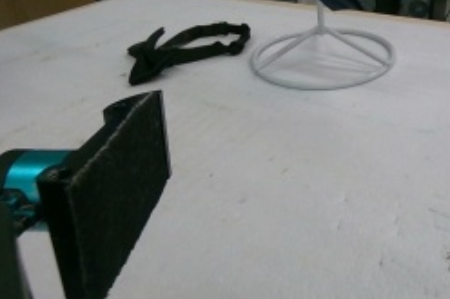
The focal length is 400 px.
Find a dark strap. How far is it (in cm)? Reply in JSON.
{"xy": [155, 58], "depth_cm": 37.1}
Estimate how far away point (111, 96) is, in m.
0.343
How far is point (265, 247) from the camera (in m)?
0.189
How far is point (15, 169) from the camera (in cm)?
7.2
